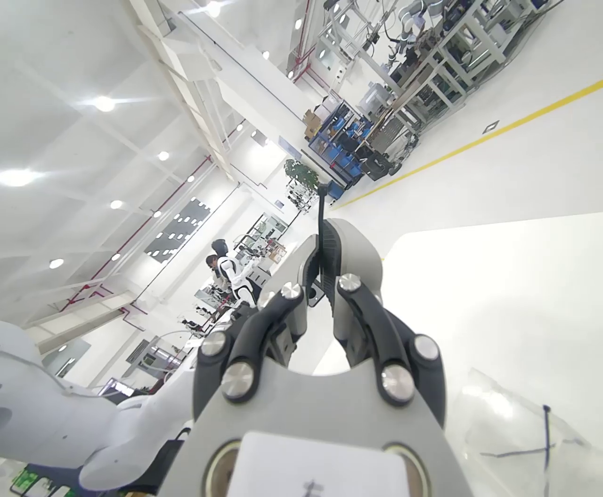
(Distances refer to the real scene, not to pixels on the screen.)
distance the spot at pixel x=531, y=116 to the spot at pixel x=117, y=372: 28.4ft
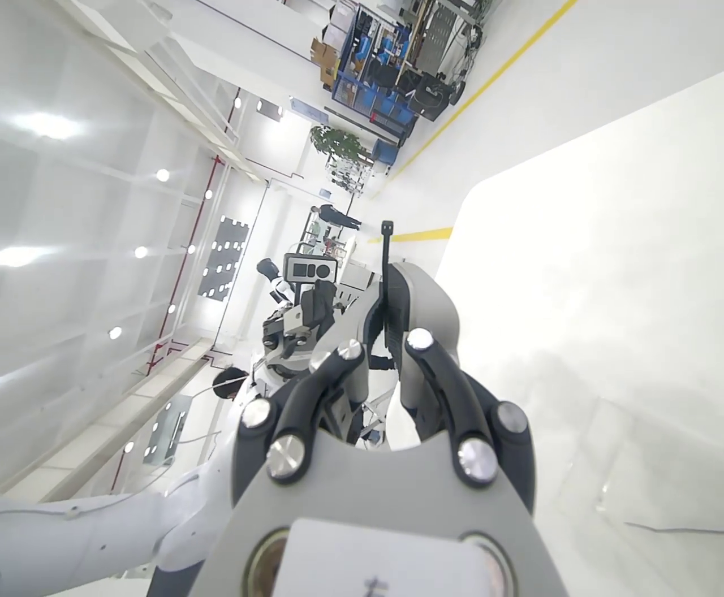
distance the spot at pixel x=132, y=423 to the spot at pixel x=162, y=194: 14.7ft
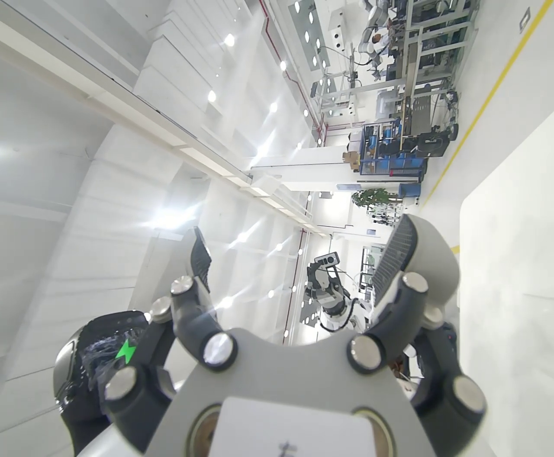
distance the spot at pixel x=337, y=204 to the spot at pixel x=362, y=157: 12.3ft
